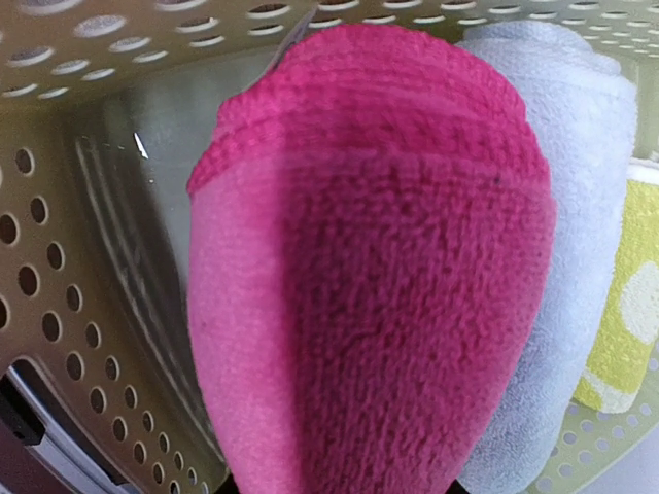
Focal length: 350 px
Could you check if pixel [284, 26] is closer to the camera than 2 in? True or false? False
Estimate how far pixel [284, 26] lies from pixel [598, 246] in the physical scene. 4.1 in
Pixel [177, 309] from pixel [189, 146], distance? 2.4 in
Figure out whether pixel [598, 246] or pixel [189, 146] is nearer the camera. Pixel [598, 246]
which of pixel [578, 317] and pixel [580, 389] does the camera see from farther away Pixel [580, 389]
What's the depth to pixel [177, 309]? 4.8 in
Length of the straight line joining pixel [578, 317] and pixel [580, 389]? 3.5 in
